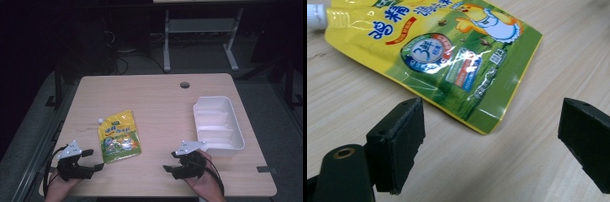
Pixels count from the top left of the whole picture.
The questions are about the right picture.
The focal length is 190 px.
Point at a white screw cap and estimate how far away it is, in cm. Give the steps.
Position in the image: (309, 14)
Endpoints: (311, 4), (311, 28)
Size in pixels = 28 - 4 = 24 px
Physical size: about 2.0 cm
Distance = focal length * physical size / size in pixels = 190 * 2.0 / 24 = 15.8 cm
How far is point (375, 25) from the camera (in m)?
0.174
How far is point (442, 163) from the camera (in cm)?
13.5
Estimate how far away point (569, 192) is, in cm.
13.4
